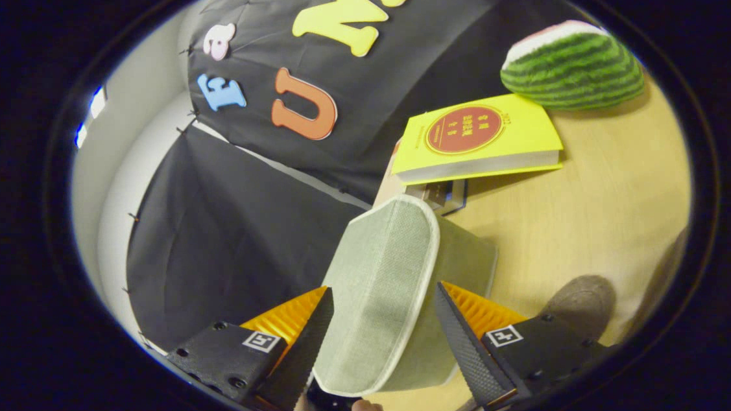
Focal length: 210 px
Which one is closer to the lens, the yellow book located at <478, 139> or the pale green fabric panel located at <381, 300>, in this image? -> pale green fabric panel
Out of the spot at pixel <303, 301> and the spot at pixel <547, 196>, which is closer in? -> spot at pixel <303, 301>
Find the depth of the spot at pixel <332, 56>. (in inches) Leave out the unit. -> 18.7
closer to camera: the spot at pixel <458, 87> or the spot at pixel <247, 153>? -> spot at pixel <458, 87>
